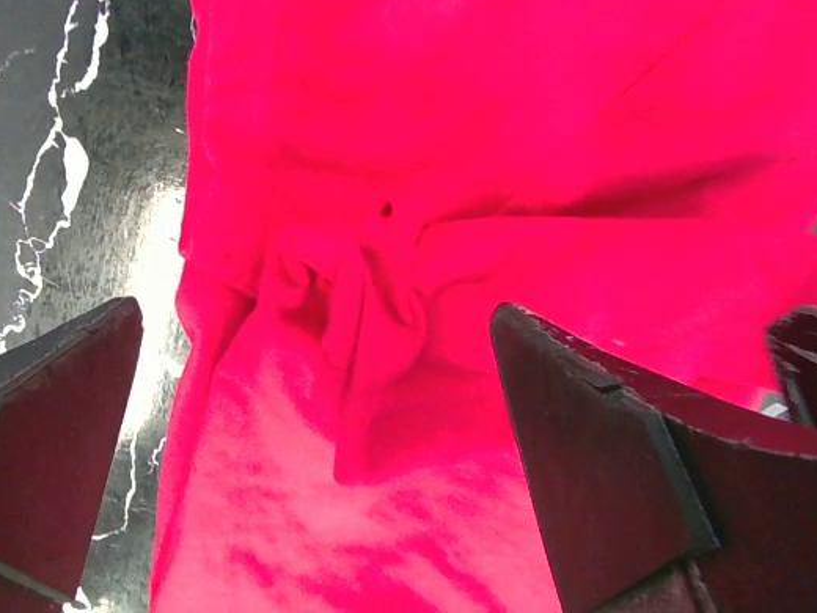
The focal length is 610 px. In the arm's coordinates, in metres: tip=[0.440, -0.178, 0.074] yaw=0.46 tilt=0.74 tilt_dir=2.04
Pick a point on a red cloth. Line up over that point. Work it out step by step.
Red cloth: pixel (527, 82)
Spot straight below the gripper: (319, 289)
Error right in the picture ≈ 0.064 m
Error up in the picture ≈ 0.064 m
Picture right, in the arm's axes = (cos(yaw), sin(yaw)) = (cos(0.46), sin(0.46)) = (0.896, 0.444)
Picture up, in the arm's axes = (-sin(yaw), cos(yaw)) = (-0.444, 0.896)
Move = error right × picture right + error up × picture up = 0.064 × (0.896, 0.444) + 0.064 × (-0.444, 0.896) = (0.029, 0.086) m
Goal = tip + move = (0.440, -0.178) + (0.029, 0.086) = (0.469, -0.092) m
Distance to move = √(0.029² + 0.086²) = 0.091 m
Already lined up (within 0.02 m)? 0.091 ≥ 0.02, so no
